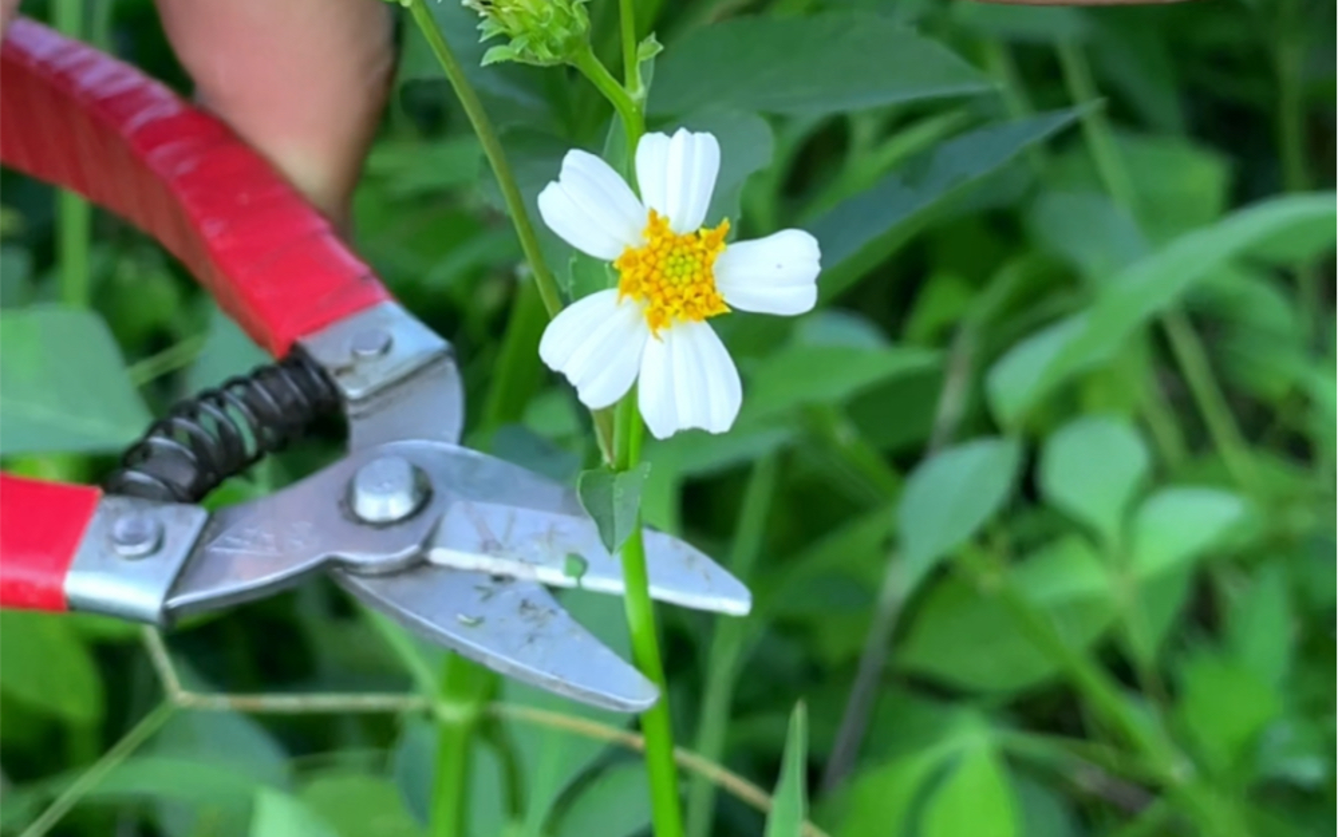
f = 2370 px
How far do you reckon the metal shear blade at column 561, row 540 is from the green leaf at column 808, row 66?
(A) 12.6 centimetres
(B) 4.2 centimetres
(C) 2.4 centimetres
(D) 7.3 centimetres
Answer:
(D)
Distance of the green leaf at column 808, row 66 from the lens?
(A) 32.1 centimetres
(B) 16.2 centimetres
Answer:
(A)
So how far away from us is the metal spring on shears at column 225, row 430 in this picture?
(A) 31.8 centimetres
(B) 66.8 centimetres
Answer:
(A)
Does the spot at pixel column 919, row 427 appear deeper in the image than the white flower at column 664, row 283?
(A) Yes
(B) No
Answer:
(A)
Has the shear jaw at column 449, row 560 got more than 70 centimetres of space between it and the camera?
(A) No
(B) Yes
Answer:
(A)
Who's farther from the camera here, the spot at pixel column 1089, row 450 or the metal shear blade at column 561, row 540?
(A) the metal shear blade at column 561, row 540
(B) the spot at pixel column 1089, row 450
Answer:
(B)
